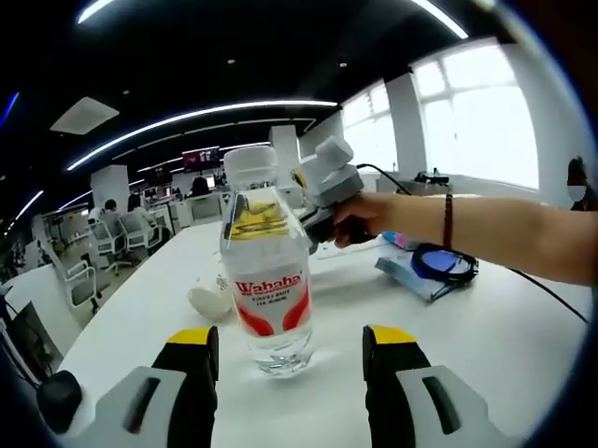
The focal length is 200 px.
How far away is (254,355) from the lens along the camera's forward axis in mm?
131

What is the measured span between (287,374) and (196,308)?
0.140 m

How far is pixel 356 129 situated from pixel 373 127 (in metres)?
0.669

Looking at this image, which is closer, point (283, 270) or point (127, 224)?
point (283, 270)

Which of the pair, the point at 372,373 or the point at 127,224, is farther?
the point at 127,224

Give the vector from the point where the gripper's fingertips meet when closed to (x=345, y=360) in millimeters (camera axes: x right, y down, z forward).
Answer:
(49, 66, 29)

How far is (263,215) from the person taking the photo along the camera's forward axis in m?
0.106

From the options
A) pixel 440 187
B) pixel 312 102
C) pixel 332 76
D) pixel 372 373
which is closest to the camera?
pixel 372 373

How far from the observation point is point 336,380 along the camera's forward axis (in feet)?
0.438

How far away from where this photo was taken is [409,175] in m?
2.736

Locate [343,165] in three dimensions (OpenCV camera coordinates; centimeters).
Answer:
(5.5, -8.2, 21.3)

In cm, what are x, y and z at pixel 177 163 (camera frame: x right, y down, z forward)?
(-289.7, -178.8, 399.4)

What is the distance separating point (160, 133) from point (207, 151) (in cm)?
204.1

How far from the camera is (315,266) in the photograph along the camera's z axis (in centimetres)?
35.3

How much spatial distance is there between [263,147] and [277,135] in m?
6.014

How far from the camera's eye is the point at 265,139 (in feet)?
17.821

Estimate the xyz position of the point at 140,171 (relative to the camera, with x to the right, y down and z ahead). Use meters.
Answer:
(-4.275, -1.796, 3.967)

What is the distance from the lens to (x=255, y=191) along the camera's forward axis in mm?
106

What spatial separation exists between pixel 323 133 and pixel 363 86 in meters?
2.100

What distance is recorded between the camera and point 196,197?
2.237 meters

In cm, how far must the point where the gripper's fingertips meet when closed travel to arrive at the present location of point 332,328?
10.1

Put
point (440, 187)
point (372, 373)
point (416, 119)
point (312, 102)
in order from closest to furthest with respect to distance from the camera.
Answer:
point (372, 373)
point (440, 187)
point (416, 119)
point (312, 102)

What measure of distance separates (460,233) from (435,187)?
2.228 m

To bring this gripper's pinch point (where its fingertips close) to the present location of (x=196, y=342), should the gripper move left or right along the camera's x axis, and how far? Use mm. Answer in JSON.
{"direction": "left", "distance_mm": 47}

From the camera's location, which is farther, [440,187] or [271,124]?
[271,124]

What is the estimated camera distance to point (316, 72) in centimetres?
276.8

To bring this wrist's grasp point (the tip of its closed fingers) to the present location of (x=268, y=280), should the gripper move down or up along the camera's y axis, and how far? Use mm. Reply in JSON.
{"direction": "up", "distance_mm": 26}
